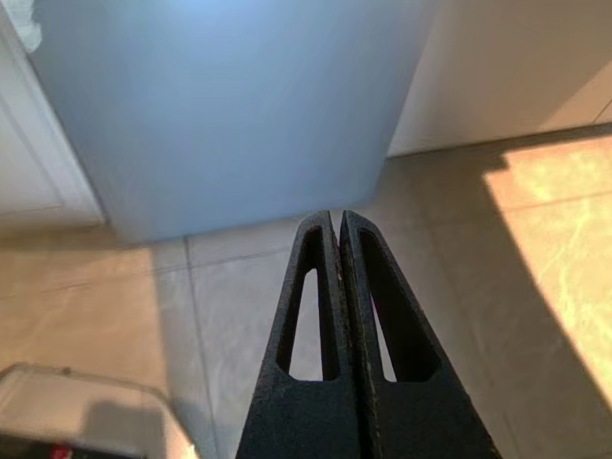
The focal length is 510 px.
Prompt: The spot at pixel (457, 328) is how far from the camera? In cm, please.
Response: 119.7cm

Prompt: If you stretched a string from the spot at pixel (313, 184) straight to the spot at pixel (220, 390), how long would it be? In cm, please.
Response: 49.7cm

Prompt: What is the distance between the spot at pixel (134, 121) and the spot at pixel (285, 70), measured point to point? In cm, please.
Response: 26.5cm

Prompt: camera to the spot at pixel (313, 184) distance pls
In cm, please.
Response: 116.5cm

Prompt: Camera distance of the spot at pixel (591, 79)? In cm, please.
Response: 121.7cm

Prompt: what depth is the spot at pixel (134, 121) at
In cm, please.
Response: 84.5cm

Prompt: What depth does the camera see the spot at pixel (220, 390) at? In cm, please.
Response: 107.1cm

